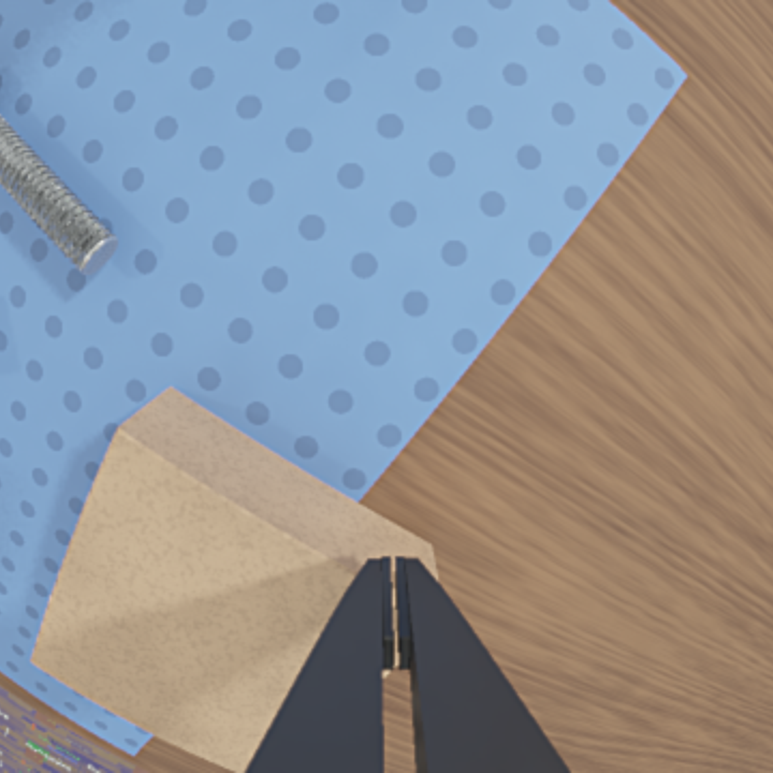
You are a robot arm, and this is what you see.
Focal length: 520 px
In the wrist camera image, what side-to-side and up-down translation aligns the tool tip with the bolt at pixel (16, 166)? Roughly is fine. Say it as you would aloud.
five inches left and four inches up
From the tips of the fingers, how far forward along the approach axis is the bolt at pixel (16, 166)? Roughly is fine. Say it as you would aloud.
one inch
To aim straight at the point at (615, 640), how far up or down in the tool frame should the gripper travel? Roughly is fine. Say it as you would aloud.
three inches down
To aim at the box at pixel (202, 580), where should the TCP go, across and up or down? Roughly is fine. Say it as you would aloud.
two inches left and zero inches down
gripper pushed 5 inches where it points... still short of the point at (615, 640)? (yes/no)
no
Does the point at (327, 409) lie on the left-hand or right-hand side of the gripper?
left
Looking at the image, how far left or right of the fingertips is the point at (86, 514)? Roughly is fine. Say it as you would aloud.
three inches left
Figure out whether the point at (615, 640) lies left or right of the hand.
right
